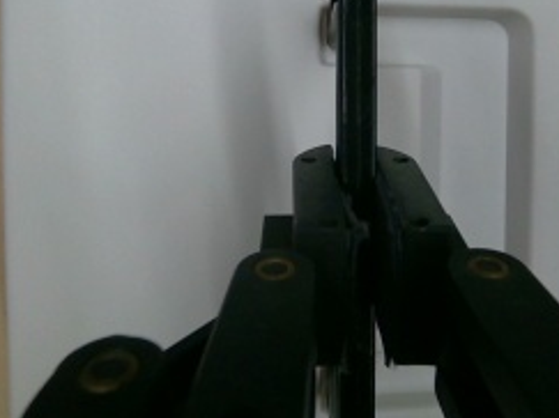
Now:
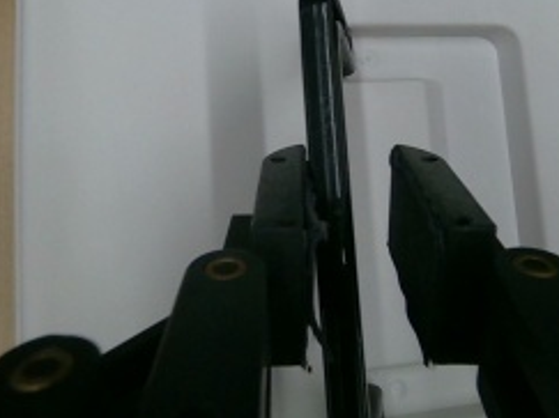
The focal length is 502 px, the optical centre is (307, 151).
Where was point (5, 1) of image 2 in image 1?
out of view
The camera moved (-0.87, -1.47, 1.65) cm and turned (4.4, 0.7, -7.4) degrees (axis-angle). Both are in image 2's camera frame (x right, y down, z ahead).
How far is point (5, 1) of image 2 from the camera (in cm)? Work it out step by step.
Same point in image 1: out of view, so can't triangulate
Estimated depth ≈ 27.1 cm
